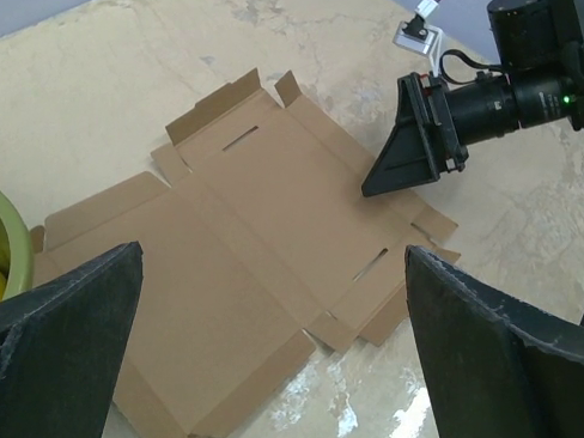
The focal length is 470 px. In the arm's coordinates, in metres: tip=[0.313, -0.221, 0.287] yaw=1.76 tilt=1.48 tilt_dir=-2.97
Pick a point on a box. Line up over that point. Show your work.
Box: at (269, 256)
Going straight down, the gripper lands at: (224, 414)
Error right in the picture ≈ 0.031 m
Error up in the picture ≈ 0.141 m
Picture right, in the arm's axes = (cos(yaw), sin(yaw)) = (cos(1.76), sin(1.76)) = (-0.188, 0.982)
Picture up, in the arm's axes = (-sin(yaw), cos(yaw)) = (-0.982, -0.188)
Move = error right × picture right + error up × picture up = 0.031 × (-0.188, 0.982) + 0.141 × (-0.982, -0.188) = (-0.144, 0.004) m
Target = tip + move = (0.313, -0.221) + (-0.144, 0.004) = (0.169, -0.217) m
Length of the move = √((-0.144)² + 0.004²) = 0.144 m
Lined up to begin with (within 0.02 m)? 0.144 ≥ 0.02, so no
